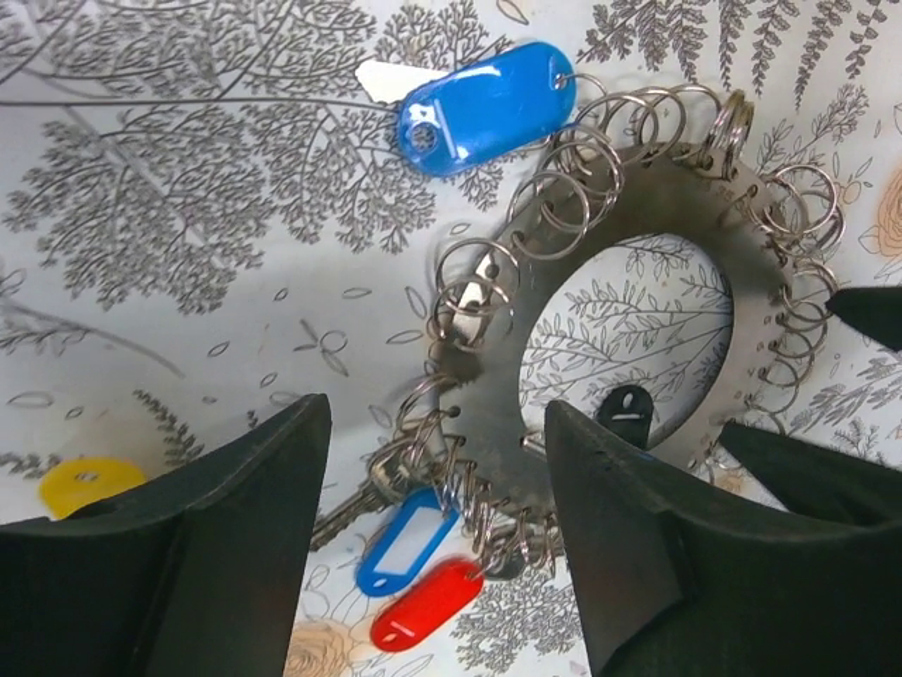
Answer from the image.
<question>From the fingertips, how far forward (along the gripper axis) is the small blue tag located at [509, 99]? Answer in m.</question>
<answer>0.05 metres.</answer>
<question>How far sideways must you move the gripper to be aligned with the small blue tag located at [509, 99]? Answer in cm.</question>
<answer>2 centimetres to the right.</answer>
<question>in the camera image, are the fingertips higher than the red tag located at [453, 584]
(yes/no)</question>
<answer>Yes.</answer>
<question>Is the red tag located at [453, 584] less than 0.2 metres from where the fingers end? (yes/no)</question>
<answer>Yes.</answer>
